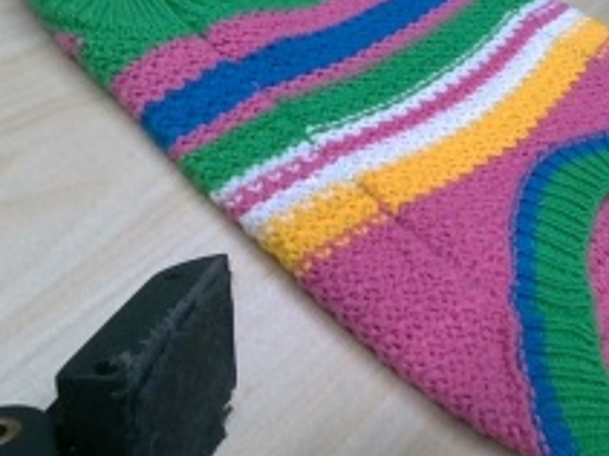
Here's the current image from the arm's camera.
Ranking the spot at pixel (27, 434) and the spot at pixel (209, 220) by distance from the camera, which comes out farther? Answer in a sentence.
It's the spot at pixel (209, 220).
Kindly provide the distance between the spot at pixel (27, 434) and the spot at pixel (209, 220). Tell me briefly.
Somewhere around 10.0 centimetres.
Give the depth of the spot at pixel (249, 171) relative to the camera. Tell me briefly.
About 16.6 centimetres from the camera.
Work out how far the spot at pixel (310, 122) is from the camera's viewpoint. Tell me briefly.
Roughly 17.8 centimetres from the viewpoint.
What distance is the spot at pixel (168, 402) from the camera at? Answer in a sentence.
It's 7.5 centimetres away.
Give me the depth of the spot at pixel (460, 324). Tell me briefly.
14.3 centimetres, roughly.
